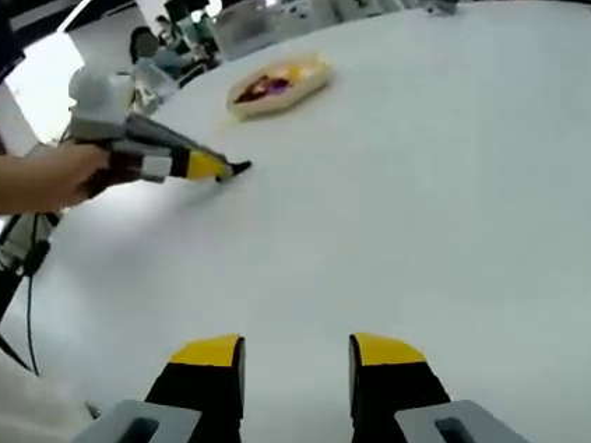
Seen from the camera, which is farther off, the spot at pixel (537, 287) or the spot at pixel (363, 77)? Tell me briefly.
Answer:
Probably the spot at pixel (363, 77).
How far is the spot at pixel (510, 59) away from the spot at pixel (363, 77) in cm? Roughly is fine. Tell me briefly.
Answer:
About 27 cm apart.
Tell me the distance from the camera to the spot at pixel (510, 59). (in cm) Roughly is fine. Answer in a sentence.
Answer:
I'd estimate 33 cm.
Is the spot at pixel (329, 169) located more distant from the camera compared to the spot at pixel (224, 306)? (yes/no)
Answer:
Yes.
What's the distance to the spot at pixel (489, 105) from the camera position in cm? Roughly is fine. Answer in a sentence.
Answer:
The camera is 27 cm from the spot at pixel (489, 105).
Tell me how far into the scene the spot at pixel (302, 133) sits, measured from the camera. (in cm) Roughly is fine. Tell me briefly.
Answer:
Close to 40 cm.
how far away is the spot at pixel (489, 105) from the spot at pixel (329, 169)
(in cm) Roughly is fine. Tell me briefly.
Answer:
21 cm or so.
